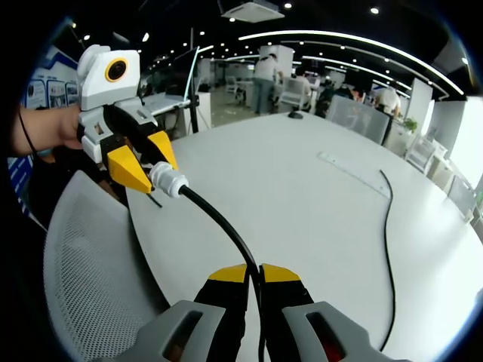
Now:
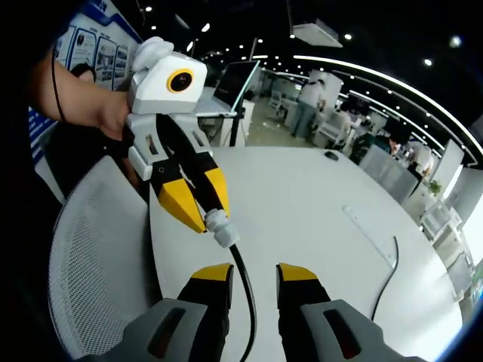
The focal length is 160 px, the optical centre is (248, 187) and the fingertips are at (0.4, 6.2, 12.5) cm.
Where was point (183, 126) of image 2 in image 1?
[128, 109]
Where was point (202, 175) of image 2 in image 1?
[146, 140]
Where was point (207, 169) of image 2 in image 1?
[150, 134]
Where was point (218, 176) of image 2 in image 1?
[161, 137]
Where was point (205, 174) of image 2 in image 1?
[148, 138]
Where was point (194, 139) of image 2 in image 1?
[138, 116]
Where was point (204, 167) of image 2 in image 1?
[147, 134]
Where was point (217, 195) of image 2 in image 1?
[161, 152]
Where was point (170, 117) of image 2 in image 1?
[116, 105]
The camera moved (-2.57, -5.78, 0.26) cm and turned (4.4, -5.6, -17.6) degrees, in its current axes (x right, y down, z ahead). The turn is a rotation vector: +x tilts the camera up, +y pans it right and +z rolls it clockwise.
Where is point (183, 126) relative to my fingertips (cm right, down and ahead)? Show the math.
In image 1: (128, 109)
Lens distortion: too large to triangulate
Depth by eye ≈ 14.9 cm
Right of the camera ≈ -6.8 cm
Down from the camera ≈ -6.4 cm
Offset = (right, down, depth) - fingertips = (-6.8, -6.4, 14.9) - (0.4, 6.2, 12.5) = (-7.2, -12.6, 2.4) cm
Between the fingers? no
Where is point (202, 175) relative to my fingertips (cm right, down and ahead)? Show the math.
In image 1: (146, 140)
Lens distortion: too large to triangulate
Depth by eye ≈ 14.0 cm
Right of the camera = (x - centre x) * depth / focal length = (202 - 248) * 14.0 / 160 = -4.0 cm
Down from the camera = (y - centre y) * depth / focal length = (175 - 187) * 14.0 / 160 = -1.1 cm
Offset = (right, down, depth) - fingertips = (-4.0, -1.1, 14.0) - (0.4, 6.2, 12.5) = (-4.4, -7.3, 1.5) cm
Between the fingers? no
